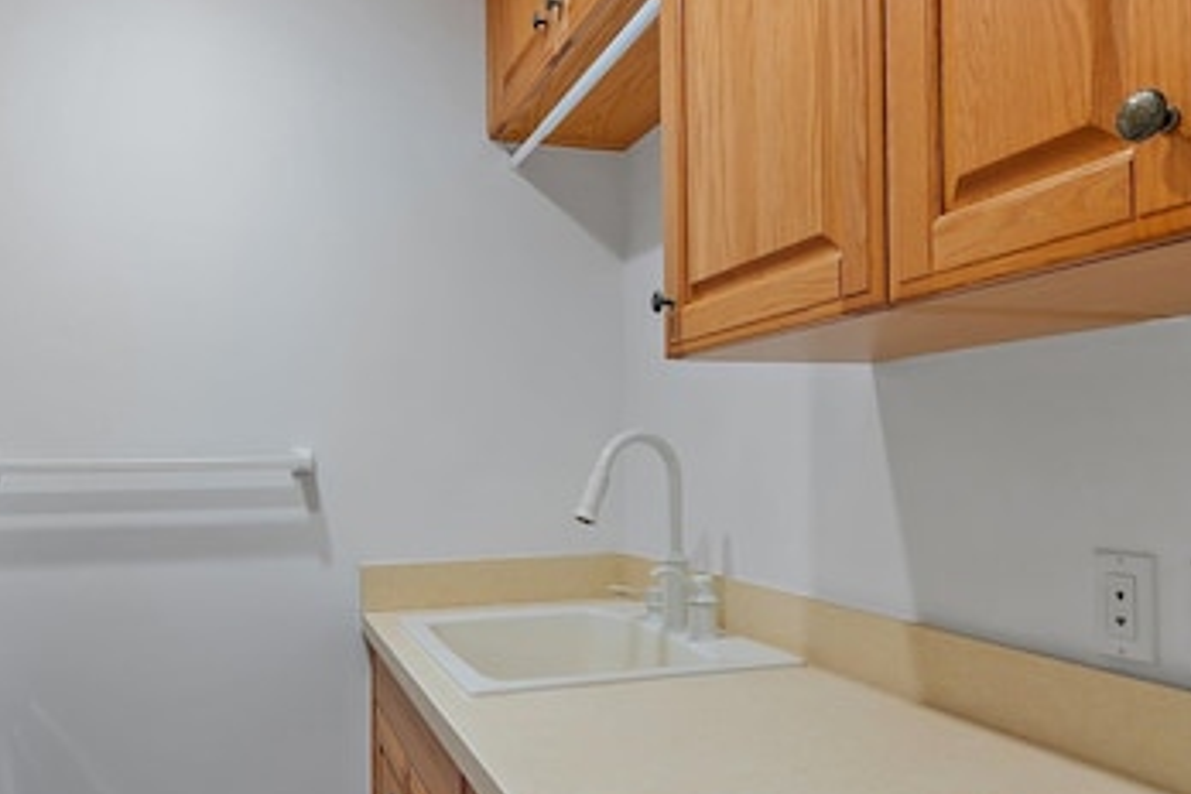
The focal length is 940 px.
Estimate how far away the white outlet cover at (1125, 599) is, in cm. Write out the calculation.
Edge pixels: (1125, 551), (1125, 660)
Actual size: about 11.6 cm
Size in the image = 660 - 551 = 109 px
Depth = focal length * actual size / size in the image = 940 * 11.6 / 109 = 100.0 cm
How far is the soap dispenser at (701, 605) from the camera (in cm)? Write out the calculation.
Edge pixels: (703, 571), (703, 640)
Actual size: about 12.2 cm
Size in the image = 640 - 571 = 69 px
Depth = focal length * actual size / size in the image = 940 * 12.2 / 69 = 166.2 cm
